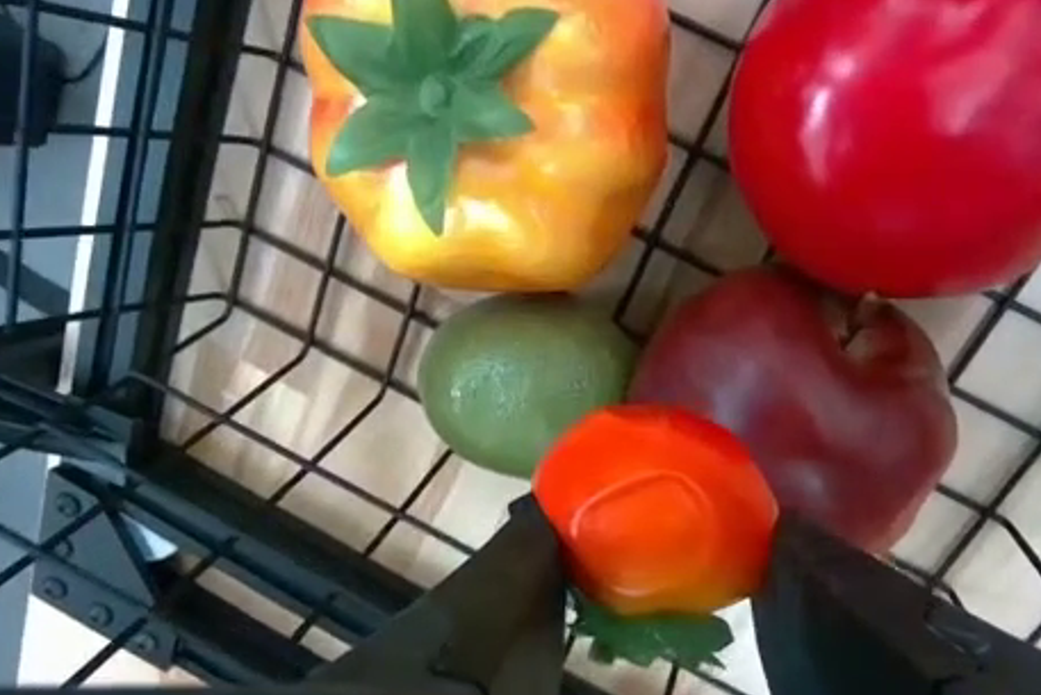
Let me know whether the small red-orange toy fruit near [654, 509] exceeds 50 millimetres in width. no
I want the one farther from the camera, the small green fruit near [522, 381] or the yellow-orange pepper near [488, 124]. the small green fruit
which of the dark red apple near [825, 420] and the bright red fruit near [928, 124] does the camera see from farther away the dark red apple
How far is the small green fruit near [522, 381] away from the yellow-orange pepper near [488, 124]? 60 millimetres
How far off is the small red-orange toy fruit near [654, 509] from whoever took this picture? 89 millimetres
